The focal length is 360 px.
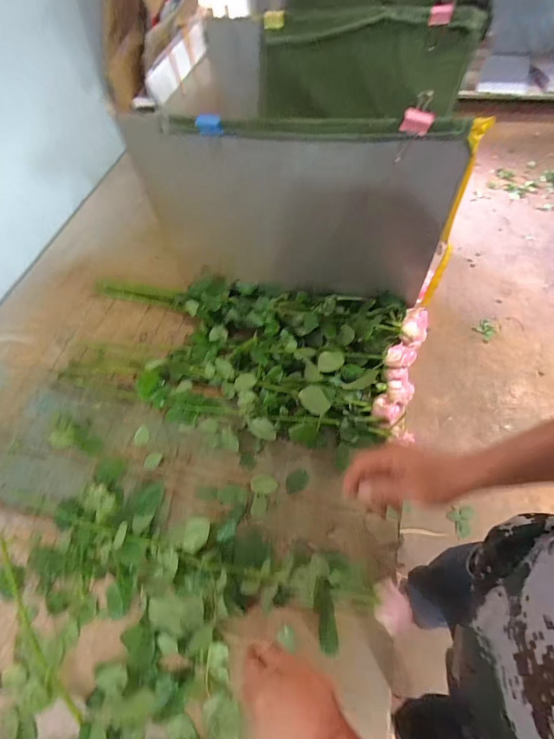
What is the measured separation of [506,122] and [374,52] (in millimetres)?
1902

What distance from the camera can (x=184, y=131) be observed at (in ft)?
1.625

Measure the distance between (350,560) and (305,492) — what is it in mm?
121

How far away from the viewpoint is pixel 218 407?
0.682 metres

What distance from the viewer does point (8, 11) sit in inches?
40.53

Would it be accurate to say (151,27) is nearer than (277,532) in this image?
No

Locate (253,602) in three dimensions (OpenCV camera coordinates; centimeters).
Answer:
(-3.4, 33.8, 51.7)

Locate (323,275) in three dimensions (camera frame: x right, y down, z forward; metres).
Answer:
(0.089, -0.180, 0.682)

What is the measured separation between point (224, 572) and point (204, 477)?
165 mm

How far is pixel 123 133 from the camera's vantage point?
0.535 m

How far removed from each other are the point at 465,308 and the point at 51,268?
1.582 metres

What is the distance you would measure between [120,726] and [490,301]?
1815 mm

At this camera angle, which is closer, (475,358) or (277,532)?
(277,532)

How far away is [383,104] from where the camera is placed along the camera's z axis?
84.3 cm

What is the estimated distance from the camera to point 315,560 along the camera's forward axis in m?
0.527

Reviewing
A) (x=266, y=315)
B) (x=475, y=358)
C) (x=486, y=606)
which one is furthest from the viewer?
(x=475, y=358)

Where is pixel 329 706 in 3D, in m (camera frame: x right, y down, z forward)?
(0.052, 0.338, 0.357)

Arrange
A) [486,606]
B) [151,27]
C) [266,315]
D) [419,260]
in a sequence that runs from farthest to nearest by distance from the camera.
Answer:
[151,27]
[266,315]
[419,260]
[486,606]

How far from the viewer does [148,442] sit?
67.3 centimetres

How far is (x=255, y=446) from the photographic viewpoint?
0.649 m

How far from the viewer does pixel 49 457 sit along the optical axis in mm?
669

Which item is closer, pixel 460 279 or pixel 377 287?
pixel 377 287

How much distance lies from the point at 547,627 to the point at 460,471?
5.90 inches
